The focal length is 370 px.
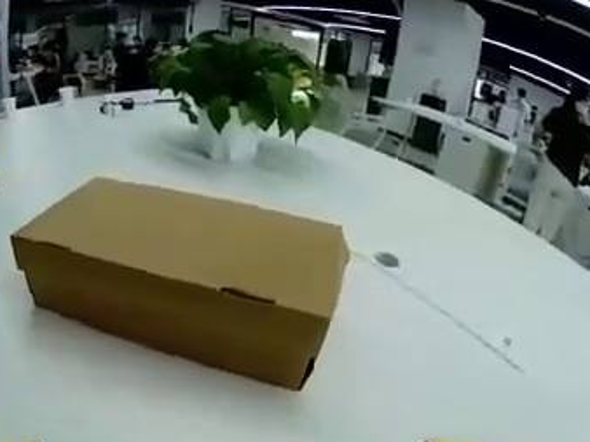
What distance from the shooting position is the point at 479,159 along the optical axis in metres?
2.794

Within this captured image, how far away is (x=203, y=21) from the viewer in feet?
19.432

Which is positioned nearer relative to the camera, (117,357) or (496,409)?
(117,357)

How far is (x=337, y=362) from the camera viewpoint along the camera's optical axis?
334 millimetres

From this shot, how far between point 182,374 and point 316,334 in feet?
0.408

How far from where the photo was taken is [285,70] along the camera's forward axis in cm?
70.9

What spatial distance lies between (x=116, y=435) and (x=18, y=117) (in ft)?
4.722

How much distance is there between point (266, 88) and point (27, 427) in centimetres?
68.0

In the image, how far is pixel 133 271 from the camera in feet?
0.857

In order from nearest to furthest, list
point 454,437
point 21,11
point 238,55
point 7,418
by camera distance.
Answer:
1. point 7,418
2. point 454,437
3. point 238,55
4. point 21,11

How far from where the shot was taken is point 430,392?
31.9 centimetres

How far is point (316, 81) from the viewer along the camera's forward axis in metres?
0.754

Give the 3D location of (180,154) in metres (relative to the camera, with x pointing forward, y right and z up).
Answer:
(0.811, -0.256, 0.159)

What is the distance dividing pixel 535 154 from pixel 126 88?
336.7cm

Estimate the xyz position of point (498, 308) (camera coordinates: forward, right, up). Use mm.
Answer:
(483, 311, -114)

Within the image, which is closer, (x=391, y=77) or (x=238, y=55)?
(x=238, y=55)

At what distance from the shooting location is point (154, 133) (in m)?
0.962

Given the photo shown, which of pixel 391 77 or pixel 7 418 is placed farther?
pixel 391 77

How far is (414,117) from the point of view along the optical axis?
4745 millimetres

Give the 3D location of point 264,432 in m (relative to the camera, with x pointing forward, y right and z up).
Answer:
(0.250, -0.019, -0.162)

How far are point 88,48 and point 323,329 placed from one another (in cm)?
690.6

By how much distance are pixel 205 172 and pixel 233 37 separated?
0.921 ft

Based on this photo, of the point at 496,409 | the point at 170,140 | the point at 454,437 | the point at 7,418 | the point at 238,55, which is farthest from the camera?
the point at 170,140
